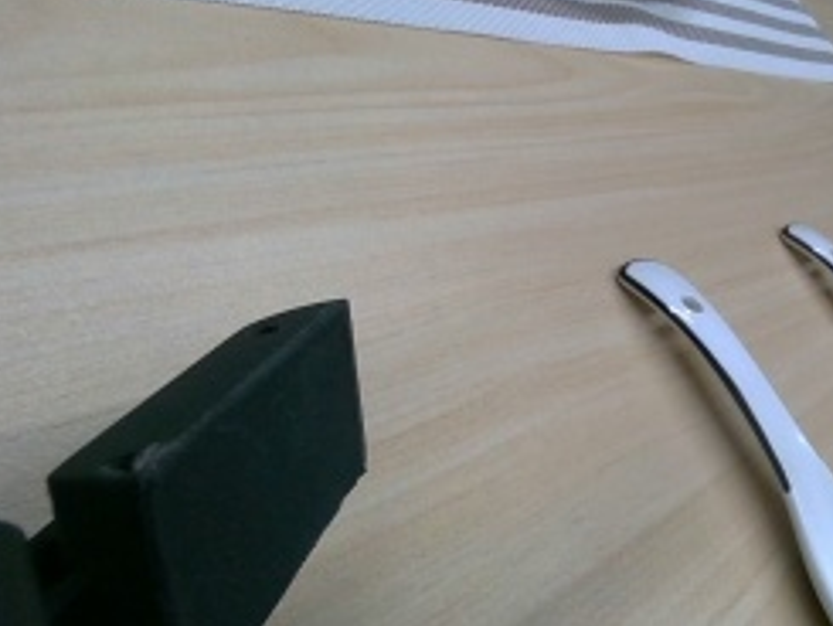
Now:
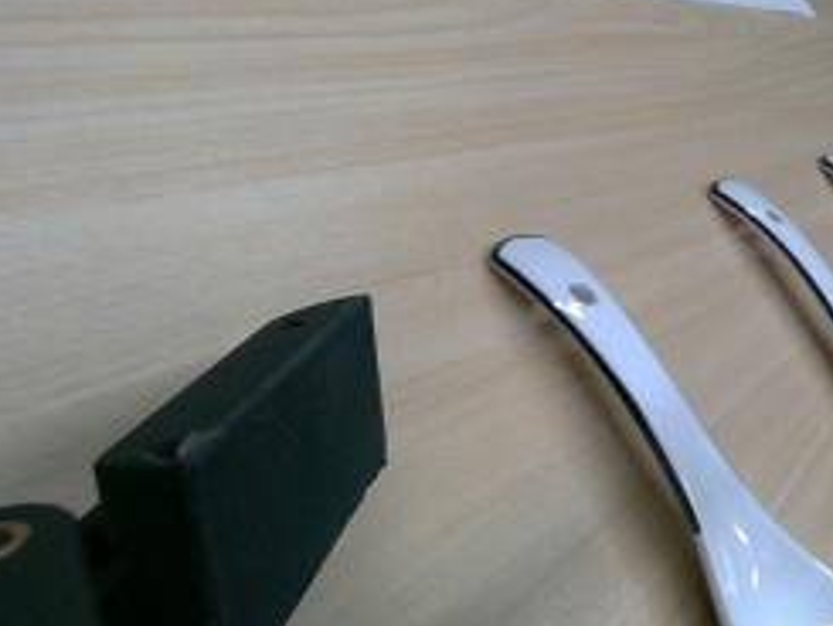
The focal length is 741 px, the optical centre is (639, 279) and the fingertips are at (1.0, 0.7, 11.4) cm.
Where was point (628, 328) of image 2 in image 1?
[728, 333]
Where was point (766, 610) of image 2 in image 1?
out of view
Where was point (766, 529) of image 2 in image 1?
out of view
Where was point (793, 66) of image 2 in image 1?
out of view
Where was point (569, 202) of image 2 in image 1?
[672, 237]
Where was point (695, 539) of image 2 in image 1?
[786, 497]
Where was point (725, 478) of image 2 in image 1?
[809, 454]
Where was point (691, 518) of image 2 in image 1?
[783, 480]
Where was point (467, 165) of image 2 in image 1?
[595, 204]
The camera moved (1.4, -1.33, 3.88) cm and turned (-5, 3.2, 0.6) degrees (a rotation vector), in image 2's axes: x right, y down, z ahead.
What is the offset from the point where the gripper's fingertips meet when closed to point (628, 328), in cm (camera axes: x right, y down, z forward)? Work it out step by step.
Match in image 1: (728, 333)
Lens distortion: small
Without the rotation = (728, 333) rotated by (5, -3.2, -0.6) degrees = (686, 267)
Shift in y = 267 − 328 = -61 px
Pixels from centre = 267 − 279 = -12 px
Depth = (focal length × move down − pixels from centre × move ahead) / shift = (741 × (-1.33) − (-12) × 3.88) / (-61) = (-985.53 − (-46.56)) / (-61) = -938.97 / (-61) = 15.4 cm
Right of the camera = (x − centre x) × depth / focal length = (628 − 639) × 15.4 / 741 = -0.2 cm
Down from the camera = (y − centre y) × depth / focal length = (328 − 279) × 15.4 / 741 = 1.0 cm
Offset = (right, down, depth) − fingertips = (-0.2, 1.0, 15.4) − (1.0, 0.7, 11.4) = (-1.2, 0.3, 4.0) cm
Between the fingers? no
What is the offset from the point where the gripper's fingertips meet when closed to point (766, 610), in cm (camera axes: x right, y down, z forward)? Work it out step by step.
Match in image 1: out of view, so can't triangulate
Estimated depth ≈ 13.5 cm
Right of the camera = (x − centre x) × depth / focal length = (766 − 639) × 13.5 / 741 = 2.3 cm
Down from the camera = (y − centre y) × depth / focal length = (610 − 279) × 13.5 / 741 = 6.0 cm
Offset = (right, down, depth) − fingertips = (2.3, 6.0, 13.5) − (1.0, 0.7, 11.4) = (1.3, 5.3, 2.1) cm
Between the fingers? no
